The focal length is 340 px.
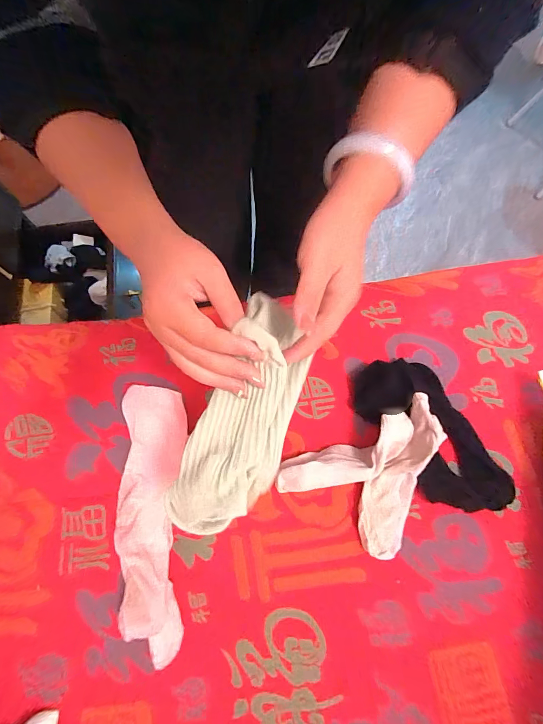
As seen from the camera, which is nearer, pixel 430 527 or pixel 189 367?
pixel 189 367

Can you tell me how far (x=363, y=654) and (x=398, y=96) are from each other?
1.684ft

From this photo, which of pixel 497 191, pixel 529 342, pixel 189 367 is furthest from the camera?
pixel 497 191

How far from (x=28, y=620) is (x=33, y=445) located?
189 millimetres

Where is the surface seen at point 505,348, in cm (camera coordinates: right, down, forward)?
(30.7, -1.7, 44.2)

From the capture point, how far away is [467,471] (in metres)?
0.39

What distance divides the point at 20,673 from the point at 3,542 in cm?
13.2

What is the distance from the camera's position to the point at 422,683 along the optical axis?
0.35 m

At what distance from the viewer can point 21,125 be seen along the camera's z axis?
0.29 meters

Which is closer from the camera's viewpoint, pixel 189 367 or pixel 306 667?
pixel 189 367

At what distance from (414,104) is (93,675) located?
599mm

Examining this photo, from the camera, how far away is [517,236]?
3.676ft

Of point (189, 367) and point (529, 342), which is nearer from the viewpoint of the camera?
point (189, 367)

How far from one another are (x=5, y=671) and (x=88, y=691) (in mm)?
90

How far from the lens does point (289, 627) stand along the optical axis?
1.192ft

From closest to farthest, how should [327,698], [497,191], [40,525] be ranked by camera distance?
[327,698]
[40,525]
[497,191]

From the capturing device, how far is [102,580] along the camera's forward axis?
37.3 cm

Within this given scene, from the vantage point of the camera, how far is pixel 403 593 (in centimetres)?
37.4

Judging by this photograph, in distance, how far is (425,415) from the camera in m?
0.37

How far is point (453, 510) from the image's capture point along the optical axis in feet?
1.25

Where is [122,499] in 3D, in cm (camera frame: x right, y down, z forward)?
(-17.0, 15.7, 38.5)

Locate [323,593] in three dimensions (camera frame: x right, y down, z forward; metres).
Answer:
(0.057, 0.257, 0.374)

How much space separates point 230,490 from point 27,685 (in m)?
0.35
